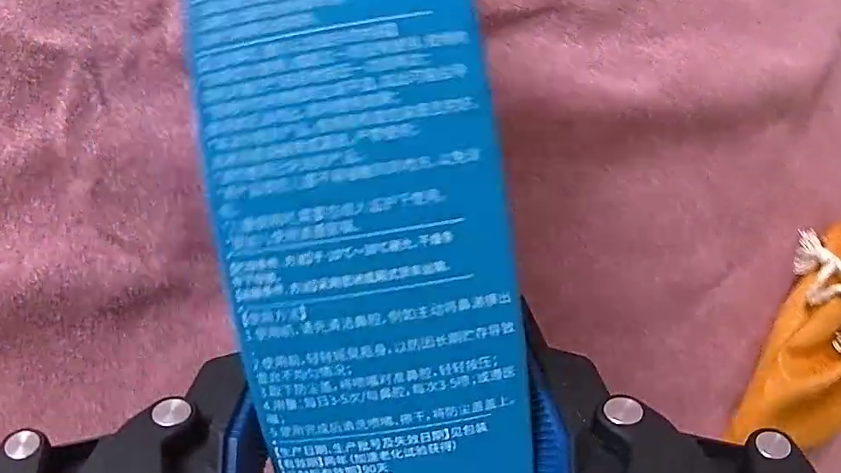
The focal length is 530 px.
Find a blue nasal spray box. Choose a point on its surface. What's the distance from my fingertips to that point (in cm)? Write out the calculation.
Where the fingertips would meet: at (396, 320), depth ≈ 13.1 cm
Blue nasal spray box: at (343, 123), depth ≈ 7.6 cm
Forward = object depth − fingertip depth = 7.6 − 13.1 = -5.5 cm
Right of the fingertips ≈ -0.7 cm
Down from the fingertips ≈ -4.3 cm
Straight-line distance = √(forward² + right² + down²) = √((-5.5)² + (-0.7)² + (-4.3)²) = 7.0 cm
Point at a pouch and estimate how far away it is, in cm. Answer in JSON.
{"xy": [823, 338], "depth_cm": 16.8}
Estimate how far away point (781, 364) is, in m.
0.172
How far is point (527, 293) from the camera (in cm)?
15.0
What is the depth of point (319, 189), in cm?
7.6
